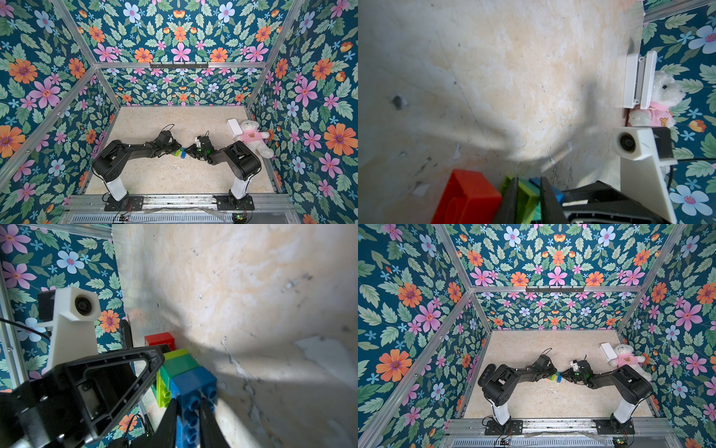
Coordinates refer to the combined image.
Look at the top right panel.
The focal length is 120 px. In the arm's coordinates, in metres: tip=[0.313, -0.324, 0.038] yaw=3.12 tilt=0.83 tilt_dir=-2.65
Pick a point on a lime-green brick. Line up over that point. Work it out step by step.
Lime-green brick: at (525, 193)
Where the gripper would land: (530, 183)
Offset right in the picture ~ -0.009 m
Offset up in the picture ~ -0.001 m
Picture right, in the arm's axes = (cos(yaw), sin(yaw)) = (cos(3.12), sin(3.12)) = (-1.000, 0.022)
Picture up, in the arm's axes = (-sin(yaw), cos(yaw)) = (-0.022, -1.000)
Move = offset right * picture right + offset up * picture up = -0.009 * (-1.000, 0.022) + (-0.001) * (-0.022, -1.000) = (0.009, 0.001) m
Goal = tip + move = (0.313, -0.324) + (0.009, 0.001) = (0.322, -0.323) m
Length of the move = sqrt(0.009**2 + 0.001**2) = 0.009 m
Lined up already (within 0.02 m)? 0.009 < 0.02, so yes
